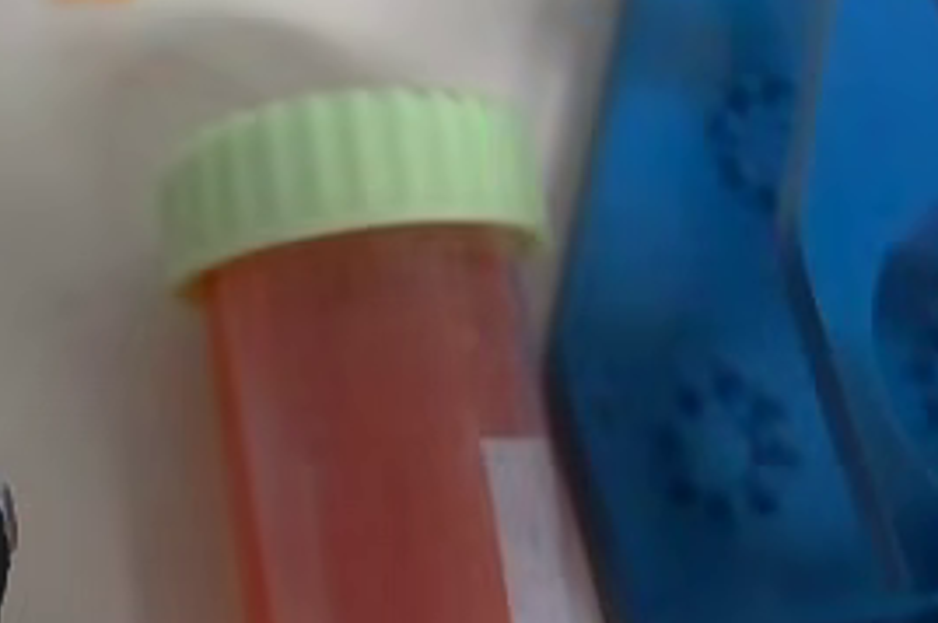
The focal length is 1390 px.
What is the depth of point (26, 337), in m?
0.13
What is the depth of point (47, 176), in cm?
13.5
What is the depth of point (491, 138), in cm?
12.5
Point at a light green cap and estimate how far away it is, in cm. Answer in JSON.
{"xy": [309, 166], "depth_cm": 11.9}
